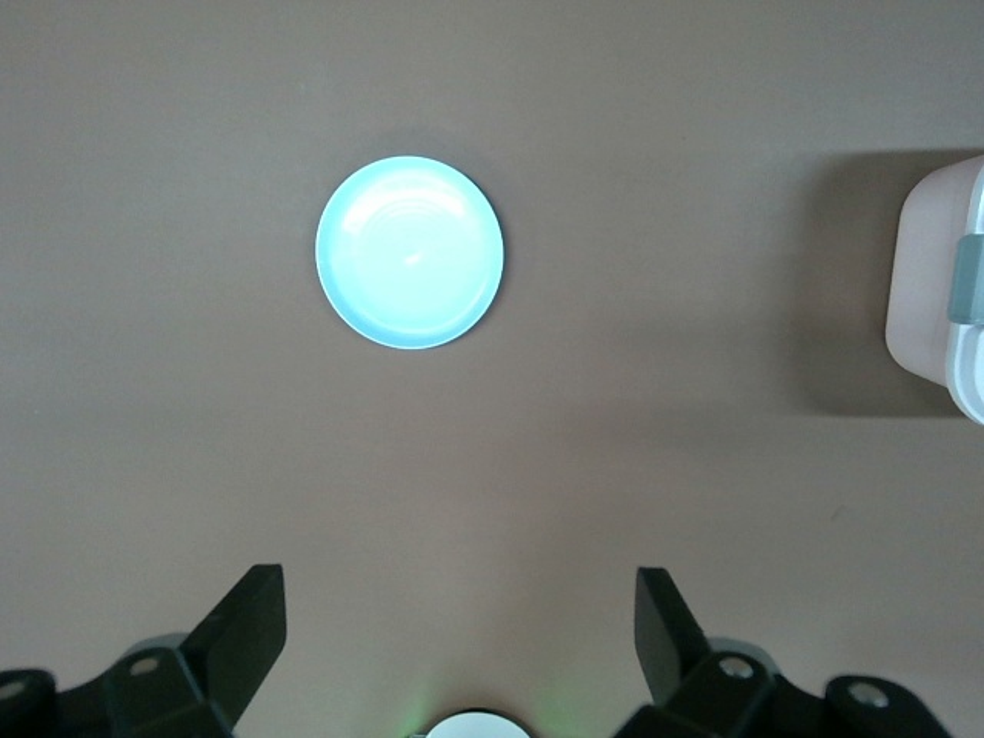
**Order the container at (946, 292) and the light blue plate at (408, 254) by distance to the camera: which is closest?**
container

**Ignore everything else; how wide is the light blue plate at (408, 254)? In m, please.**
0.186

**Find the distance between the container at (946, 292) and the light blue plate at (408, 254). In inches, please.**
18.5

